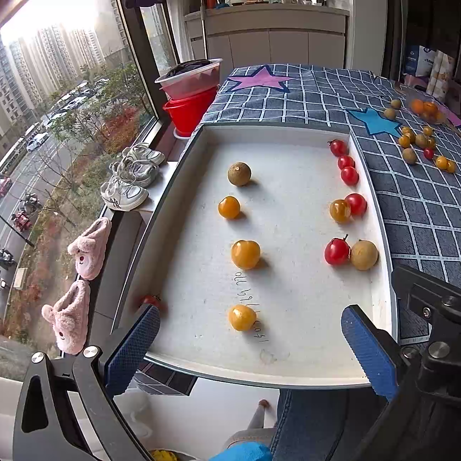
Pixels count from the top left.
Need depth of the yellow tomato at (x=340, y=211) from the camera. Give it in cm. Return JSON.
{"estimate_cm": 19.3}

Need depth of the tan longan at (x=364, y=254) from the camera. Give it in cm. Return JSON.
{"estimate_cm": 16.3}

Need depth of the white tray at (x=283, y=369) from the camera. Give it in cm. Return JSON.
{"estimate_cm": 14.4}

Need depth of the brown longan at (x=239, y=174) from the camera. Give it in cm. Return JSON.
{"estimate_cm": 22.7}

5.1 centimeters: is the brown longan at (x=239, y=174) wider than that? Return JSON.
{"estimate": false}

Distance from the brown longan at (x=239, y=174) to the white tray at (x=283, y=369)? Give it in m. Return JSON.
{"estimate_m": 0.191}

